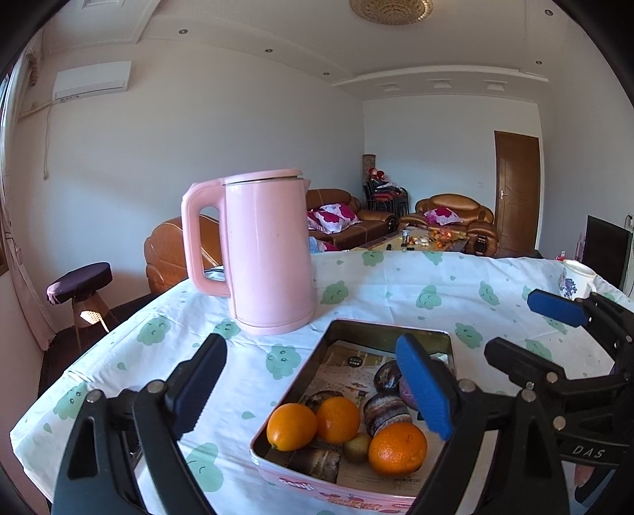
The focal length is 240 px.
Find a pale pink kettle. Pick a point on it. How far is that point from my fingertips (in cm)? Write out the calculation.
Where the fingertips would meet: pixel (309, 334), depth: about 13.1 cm
Pale pink kettle: pixel (267, 285), depth: about 33.2 cm
Forward = object depth - fingertip depth = 33.2 - 13.1 = 20.1 cm
Right of the fingertips: about -5.9 cm
Down from the fingertips: about -1.5 cm
Straight-line distance = sqrt(forward^2 + right^2 + down^2) = sqrt(20.1^2 + (-5.9)^2 + (-1.5)^2) = 21.0 cm
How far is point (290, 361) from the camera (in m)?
0.286
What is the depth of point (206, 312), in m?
0.388
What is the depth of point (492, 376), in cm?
21.3
